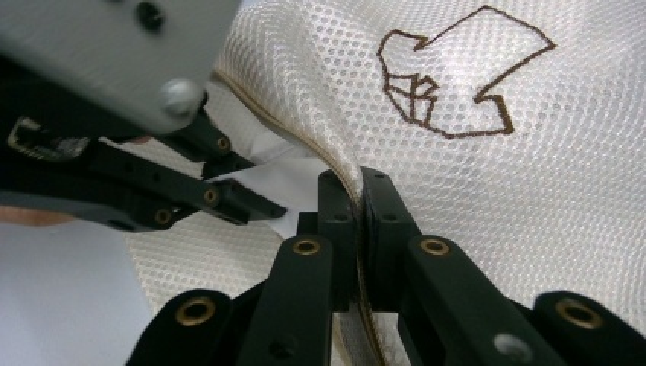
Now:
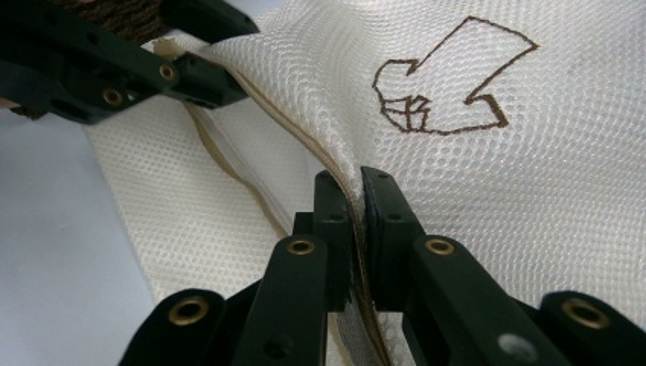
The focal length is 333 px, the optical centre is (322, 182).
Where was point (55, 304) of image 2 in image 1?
[42, 318]
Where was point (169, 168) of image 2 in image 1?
hidden
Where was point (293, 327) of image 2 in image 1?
on the gripper
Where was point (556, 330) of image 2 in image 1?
on the gripper
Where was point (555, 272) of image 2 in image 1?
hidden
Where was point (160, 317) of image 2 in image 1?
on the gripper
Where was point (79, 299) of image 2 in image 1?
[69, 314]
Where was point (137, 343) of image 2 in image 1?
on the gripper
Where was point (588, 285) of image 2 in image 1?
hidden
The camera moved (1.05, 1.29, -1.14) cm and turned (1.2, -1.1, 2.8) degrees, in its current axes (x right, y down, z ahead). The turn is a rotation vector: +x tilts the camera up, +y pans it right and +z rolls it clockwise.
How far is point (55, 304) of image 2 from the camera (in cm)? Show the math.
Same point in image 1: (42, 318)
Lens distortion: small
With the camera's turn undone = (42, 318) rotated by (-1.2, 1.1, -2.8) degrees = (57, 337)
Shift in y = 337 - 304 = 33 px
Pixels from centre = 337 - 182 = 155 px
Depth = (focal length × move down - pixels from centre × move ahead) / shift = (333 × 1.29 - 155 × (-1.14)) / 33 = (429.57 - (-176.7)) / 33 = 606.27 / 33 = 18.4 cm
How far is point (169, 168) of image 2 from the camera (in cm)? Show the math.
Same point in image 1: hidden, so can't triangulate
Depth by eye ≈ 18.3 cm
